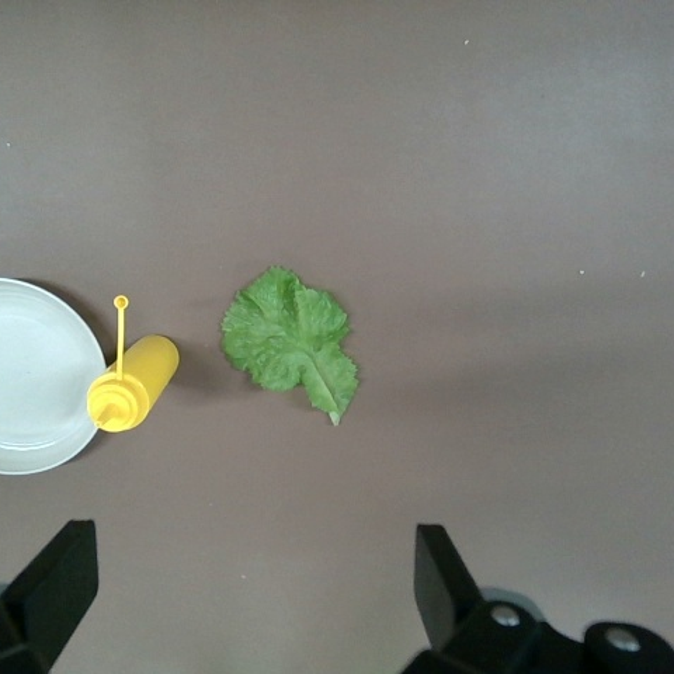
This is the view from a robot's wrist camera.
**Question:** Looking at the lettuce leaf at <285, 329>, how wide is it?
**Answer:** Around 14.2 cm

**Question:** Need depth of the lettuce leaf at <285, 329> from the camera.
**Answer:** Around 53.6 cm

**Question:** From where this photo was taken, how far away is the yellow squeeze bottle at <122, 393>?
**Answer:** Around 40.0 cm

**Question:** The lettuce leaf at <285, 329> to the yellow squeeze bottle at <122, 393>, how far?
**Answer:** Around 18.6 cm

